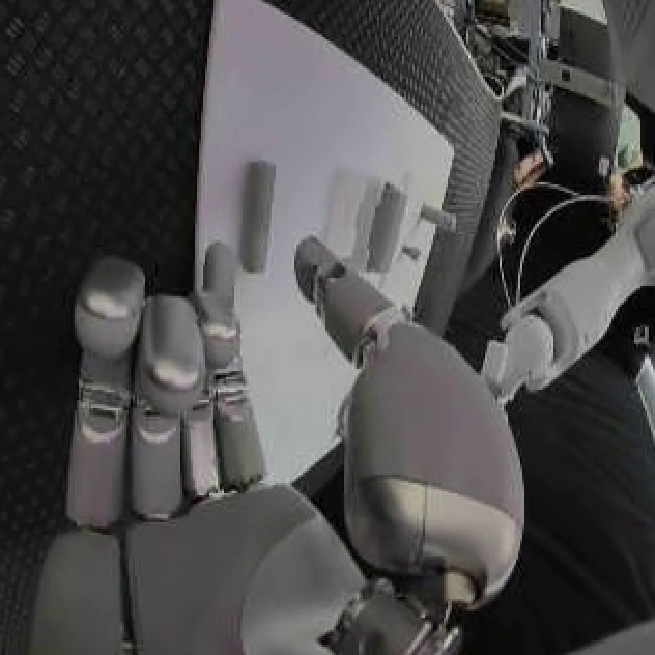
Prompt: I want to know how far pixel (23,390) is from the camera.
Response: Its depth is about 7.9 cm.

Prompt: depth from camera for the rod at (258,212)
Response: The depth is 13.9 cm.

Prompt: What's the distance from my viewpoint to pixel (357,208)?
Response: That's 22.6 cm.

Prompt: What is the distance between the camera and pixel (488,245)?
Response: I'd estimate 135.9 cm.

